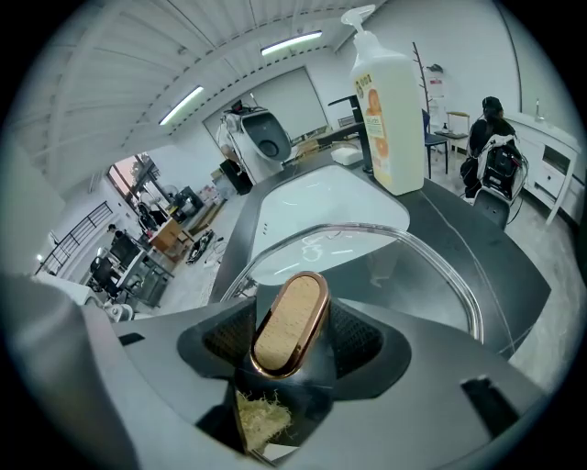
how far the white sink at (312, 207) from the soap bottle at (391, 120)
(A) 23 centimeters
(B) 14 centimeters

(A) 23 centimeters

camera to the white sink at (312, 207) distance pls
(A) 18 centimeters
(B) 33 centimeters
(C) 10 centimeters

(B) 33 centimeters

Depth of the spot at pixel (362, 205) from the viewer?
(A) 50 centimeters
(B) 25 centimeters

(B) 25 centimeters

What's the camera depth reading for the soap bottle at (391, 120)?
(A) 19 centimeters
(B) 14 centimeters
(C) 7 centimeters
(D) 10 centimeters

(B) 14 centimeters

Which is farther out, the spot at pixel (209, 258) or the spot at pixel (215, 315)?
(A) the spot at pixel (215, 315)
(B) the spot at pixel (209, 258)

(B) the spot at pixel (209, 258)

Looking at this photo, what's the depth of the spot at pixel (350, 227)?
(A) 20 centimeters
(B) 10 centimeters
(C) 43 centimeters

(A) 20 centimeters

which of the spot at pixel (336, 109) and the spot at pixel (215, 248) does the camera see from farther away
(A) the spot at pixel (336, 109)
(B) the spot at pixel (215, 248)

(A) the spot at pixel (336, 109)

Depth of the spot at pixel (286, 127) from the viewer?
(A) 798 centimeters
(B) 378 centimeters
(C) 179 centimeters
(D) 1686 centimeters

(B) 378 centimeters

